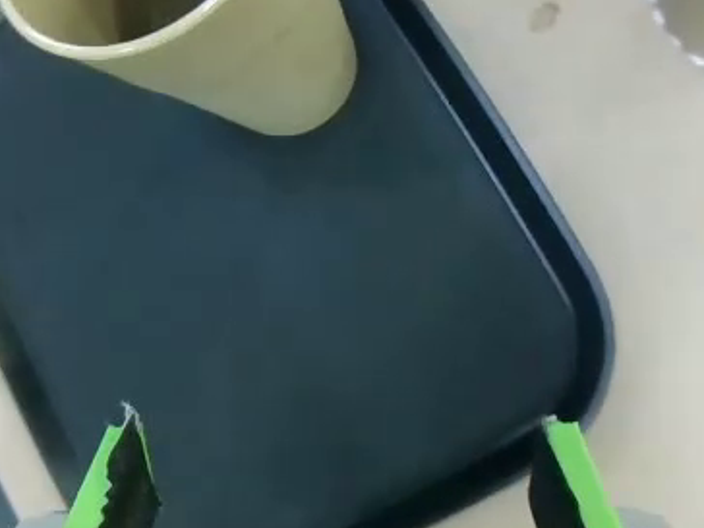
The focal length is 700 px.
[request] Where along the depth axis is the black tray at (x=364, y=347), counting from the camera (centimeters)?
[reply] 29.4 cm
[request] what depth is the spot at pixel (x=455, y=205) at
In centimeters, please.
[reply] 28.9 cm
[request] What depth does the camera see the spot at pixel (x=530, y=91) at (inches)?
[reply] 11.4 in
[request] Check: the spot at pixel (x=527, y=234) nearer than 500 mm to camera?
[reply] Yes
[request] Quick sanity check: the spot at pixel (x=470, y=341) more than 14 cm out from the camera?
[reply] Yes
